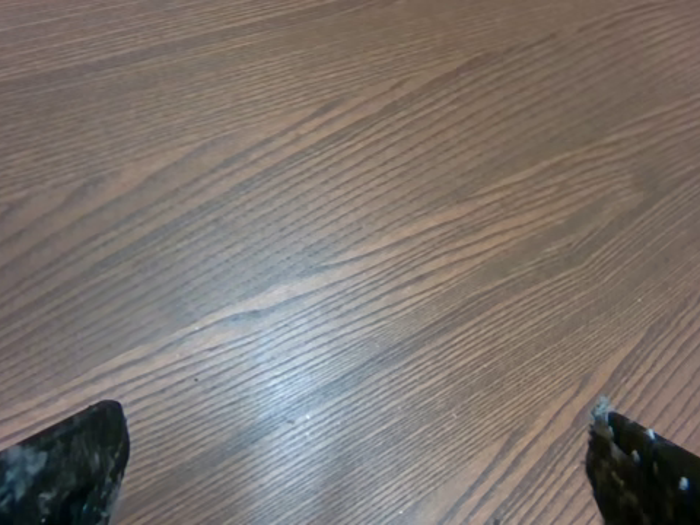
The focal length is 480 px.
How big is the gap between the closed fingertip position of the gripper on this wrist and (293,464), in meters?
0.209

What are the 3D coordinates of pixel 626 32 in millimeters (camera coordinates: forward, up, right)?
(512, 255, 307)

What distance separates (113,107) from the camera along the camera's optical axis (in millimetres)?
339

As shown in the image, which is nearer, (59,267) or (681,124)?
(59,267)

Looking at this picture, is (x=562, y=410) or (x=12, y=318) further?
(x=562, y=410)

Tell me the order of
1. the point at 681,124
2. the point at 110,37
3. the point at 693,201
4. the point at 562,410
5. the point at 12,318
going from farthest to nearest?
the point at 681,124
the point at 693,201
the point at 110,37
the point at 562,410
the point at 12,318

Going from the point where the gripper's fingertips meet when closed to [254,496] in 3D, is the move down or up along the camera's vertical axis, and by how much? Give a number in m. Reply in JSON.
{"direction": "down", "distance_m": 0.100}

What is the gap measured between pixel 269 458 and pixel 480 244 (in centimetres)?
21.7

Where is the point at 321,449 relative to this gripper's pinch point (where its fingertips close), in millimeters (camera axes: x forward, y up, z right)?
(193, -80, -19)

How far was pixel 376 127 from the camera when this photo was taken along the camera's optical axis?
386mm

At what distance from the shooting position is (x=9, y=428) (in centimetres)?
25.7

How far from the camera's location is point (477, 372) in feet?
1.079

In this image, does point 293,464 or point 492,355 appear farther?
point 492,355

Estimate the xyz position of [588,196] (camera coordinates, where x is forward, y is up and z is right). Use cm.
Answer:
(41.2, 5.9, 21.2)

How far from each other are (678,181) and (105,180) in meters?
0.498

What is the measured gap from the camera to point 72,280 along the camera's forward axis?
29.1cm

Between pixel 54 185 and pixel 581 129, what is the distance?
43.7cm

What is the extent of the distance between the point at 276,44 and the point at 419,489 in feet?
1.158

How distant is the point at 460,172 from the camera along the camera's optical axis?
0.388 meters

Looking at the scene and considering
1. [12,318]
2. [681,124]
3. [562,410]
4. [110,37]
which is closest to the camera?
[12,318]

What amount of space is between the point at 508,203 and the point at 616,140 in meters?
0.154

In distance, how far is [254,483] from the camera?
0.274 meters

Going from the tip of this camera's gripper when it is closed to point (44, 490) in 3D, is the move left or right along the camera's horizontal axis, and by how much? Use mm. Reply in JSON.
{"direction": "left", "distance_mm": 48}

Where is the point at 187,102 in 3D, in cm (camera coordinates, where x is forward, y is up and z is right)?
(35.4, 11.8, -12.0)

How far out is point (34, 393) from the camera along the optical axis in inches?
10.46

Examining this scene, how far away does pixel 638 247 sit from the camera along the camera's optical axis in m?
0.403

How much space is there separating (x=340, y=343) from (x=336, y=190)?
0.115 m
